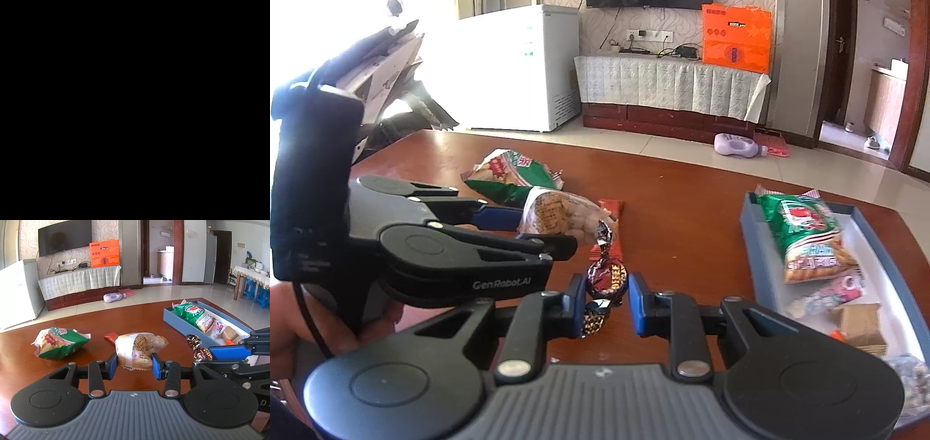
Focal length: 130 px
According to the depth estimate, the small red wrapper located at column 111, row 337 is 0.309 m from the camera.
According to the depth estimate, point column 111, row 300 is 1.729 m from the camera.
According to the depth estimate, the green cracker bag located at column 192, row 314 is 0.311 m from the camera.
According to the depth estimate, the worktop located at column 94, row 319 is 0.397 m from the camera.
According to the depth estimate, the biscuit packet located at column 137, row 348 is 0.133 m from the camera.
